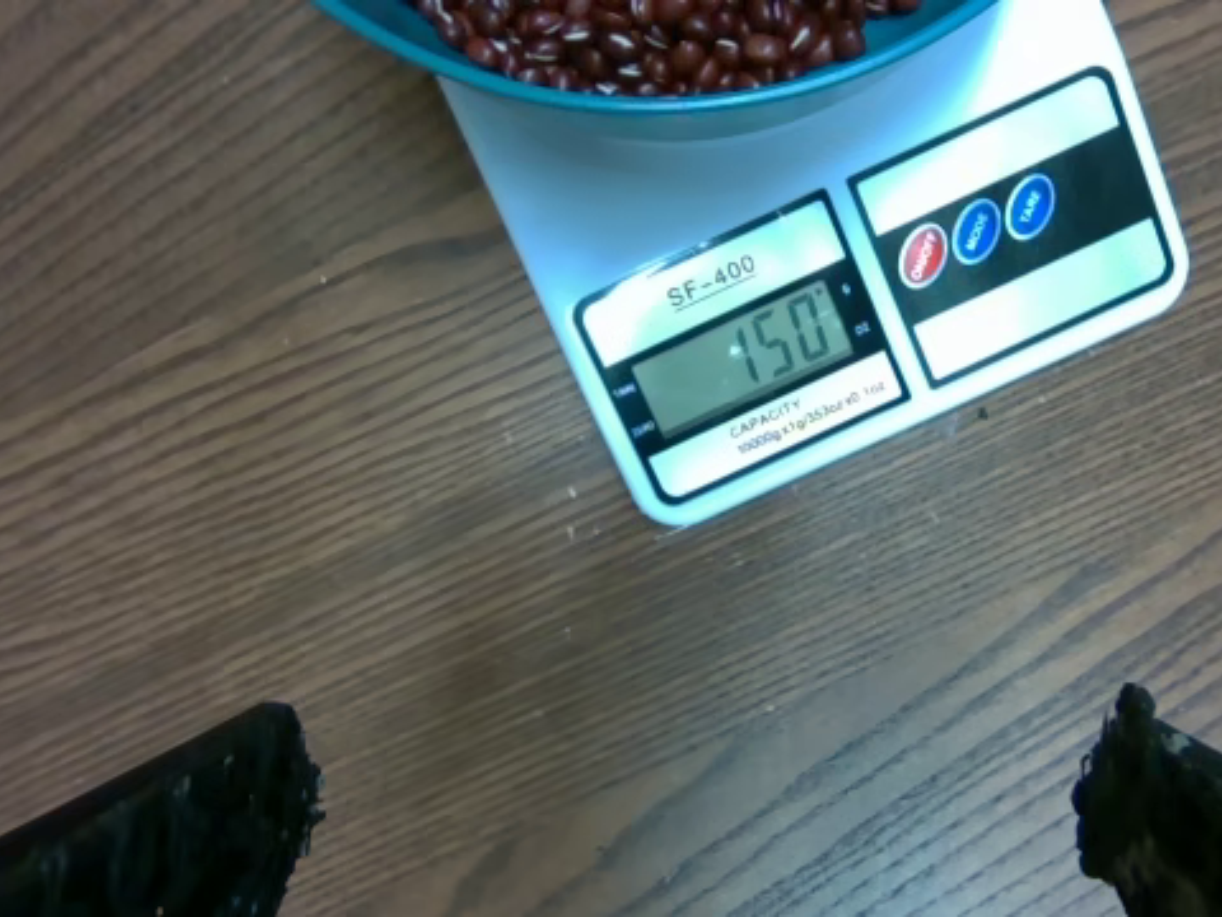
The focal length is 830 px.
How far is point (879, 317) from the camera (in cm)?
20.5
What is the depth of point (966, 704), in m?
0.228
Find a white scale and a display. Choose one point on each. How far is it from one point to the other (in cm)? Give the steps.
White scale: pixel (810, 276), depth ~ 20.3 cm
Display: pixel (782, 340), depth ~ 20.6 cm
Offset in the image plane ~ 1.7 cm
Depth offset = 20.6 - 20.3 = 0.3 cm
Distance = sqrt(offset in the image plane**2 + depth offset**2) = sqrt(1.7**2 + 0.3**2) = 1.7 cm
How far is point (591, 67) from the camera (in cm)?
16.7
